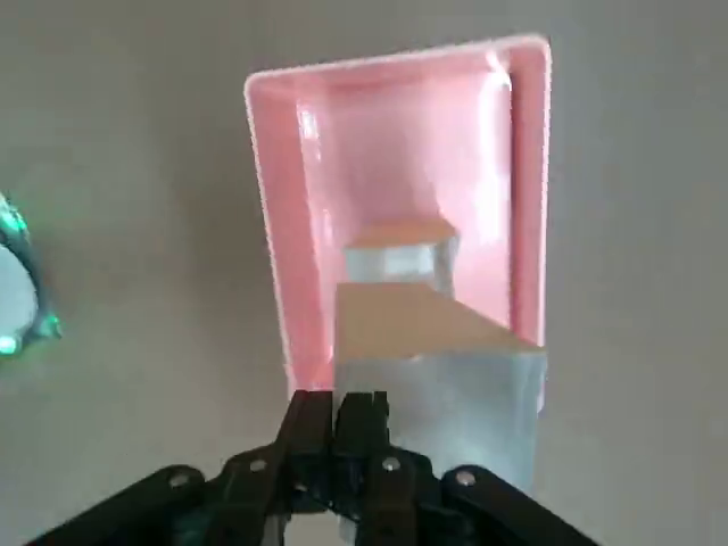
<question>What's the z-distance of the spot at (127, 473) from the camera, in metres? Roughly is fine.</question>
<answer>Its depth is about 0.66 meters.</answer>
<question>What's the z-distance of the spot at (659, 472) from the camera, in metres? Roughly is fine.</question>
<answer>Its depth is about 0.51 meters.</answer>
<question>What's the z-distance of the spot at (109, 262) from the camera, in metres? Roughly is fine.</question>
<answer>Its depth is about 0.56 meters.</answer>
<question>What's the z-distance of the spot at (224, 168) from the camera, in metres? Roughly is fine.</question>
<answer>Its depth is about 0.49 meters.</answer>
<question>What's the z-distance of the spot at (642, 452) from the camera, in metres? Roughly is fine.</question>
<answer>Its depth is about 0.50 meters.</answer>
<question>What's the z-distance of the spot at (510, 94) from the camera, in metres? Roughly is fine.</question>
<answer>Its depth is about 0.42 meters.</answer>
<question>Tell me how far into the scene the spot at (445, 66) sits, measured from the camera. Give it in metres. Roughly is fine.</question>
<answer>I'd say 0.38 meters.</answer>
